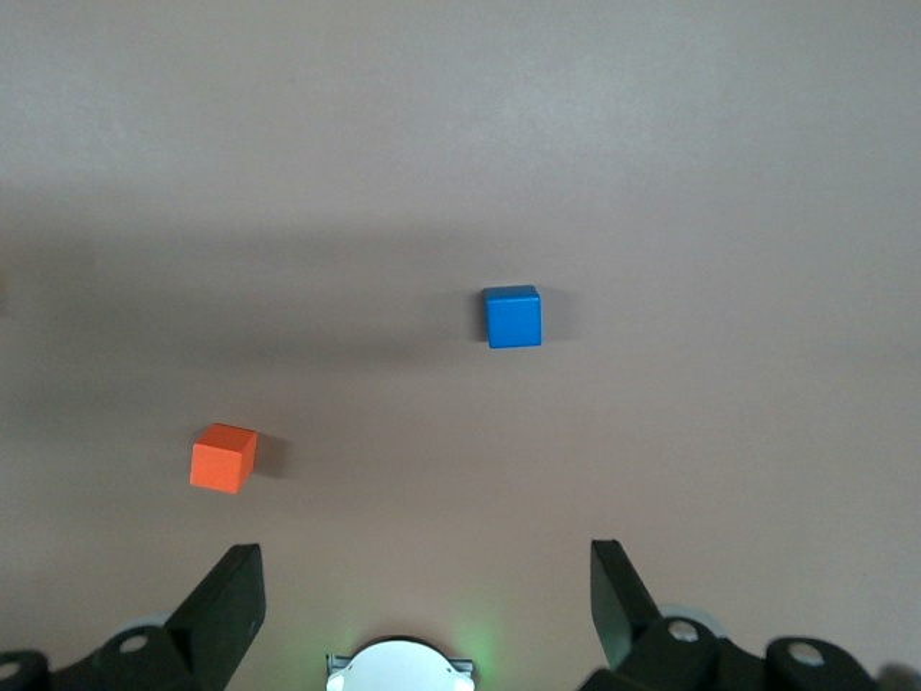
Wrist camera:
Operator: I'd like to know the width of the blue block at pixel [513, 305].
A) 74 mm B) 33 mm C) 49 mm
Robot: C)
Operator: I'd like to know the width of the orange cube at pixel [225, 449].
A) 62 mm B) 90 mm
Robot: A)
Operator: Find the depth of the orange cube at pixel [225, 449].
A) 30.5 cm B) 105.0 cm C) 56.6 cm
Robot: C)
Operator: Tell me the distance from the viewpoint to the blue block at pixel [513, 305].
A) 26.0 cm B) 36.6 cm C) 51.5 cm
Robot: C)
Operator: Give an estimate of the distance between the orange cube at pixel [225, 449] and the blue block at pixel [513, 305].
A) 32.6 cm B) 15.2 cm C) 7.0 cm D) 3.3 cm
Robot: A)
